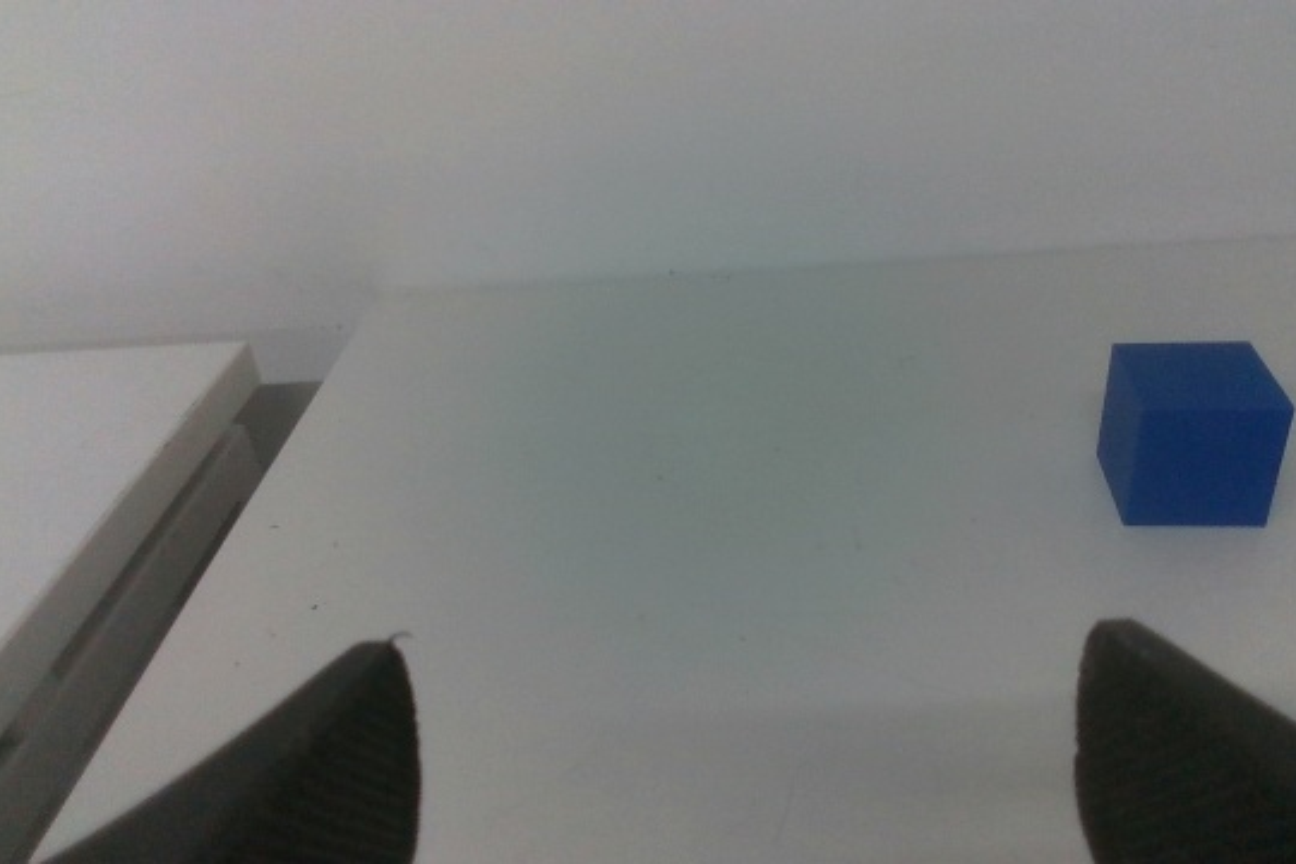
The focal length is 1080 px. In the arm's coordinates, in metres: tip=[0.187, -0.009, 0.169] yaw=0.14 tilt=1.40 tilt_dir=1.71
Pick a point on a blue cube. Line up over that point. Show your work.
Blue cube: pixel (1191, 433)
Spot straight below the gripper: below the image
Gap right in the image ≈ 0.163 m
Gap up in the image ≈ 0.240 m
Image right, in the arm's axes = (cos(yaw), sin(yaw)) = (cos(0.14), sin(0.14)) = (0.990, 0.140)
Image up, in the arm's axes = (-sin(yaw), cos(yaw)) = (-0.140, 0.990)
Move = gap right × image right + gap up × image up = 0.163 × (0.990, 0.140) + 0.240 × (-0.140, 0.990) = (0.128, 0.260) m
Target = tip + move = (0.187, -0.009) + (0.128, 0.260) = (0.315, 0.251) m
Distance to move = √(0.128² + 0.260²) = 0.290 m
Lined up before moving (within 0.02 m)? 0.290 ≥ 0.02, so no
